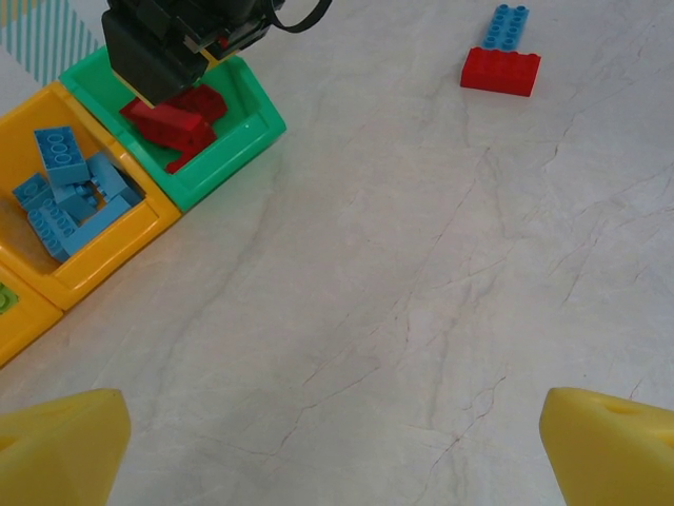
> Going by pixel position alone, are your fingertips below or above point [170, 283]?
Below.
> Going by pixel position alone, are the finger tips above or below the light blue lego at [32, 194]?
Below.
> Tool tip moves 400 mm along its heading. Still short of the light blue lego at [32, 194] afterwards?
Nope.
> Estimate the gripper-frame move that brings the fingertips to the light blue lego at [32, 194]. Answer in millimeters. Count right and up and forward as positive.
(-286, -48, 310)
